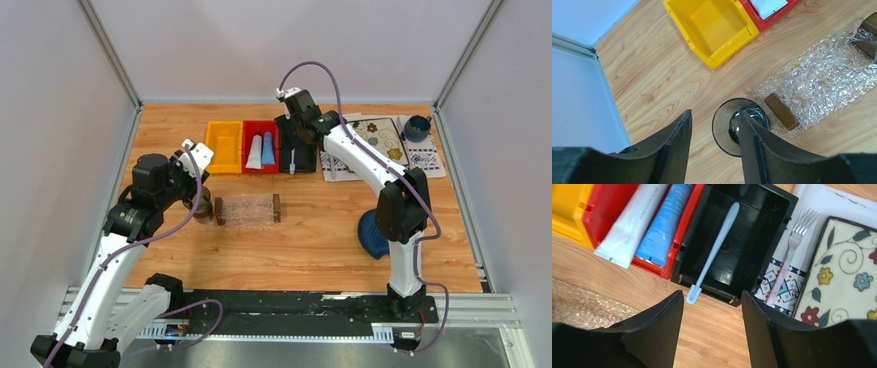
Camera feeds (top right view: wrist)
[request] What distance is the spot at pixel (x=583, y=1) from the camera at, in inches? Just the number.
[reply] 19.8
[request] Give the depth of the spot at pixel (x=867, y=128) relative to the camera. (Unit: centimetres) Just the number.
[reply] 29.3
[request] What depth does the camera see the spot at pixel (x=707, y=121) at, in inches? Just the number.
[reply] 15.9
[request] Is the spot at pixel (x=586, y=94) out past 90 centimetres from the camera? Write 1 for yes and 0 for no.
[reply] 0
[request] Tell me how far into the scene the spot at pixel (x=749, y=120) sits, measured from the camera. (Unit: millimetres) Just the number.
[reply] 117
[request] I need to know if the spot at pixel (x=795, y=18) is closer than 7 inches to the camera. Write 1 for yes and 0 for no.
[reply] 0
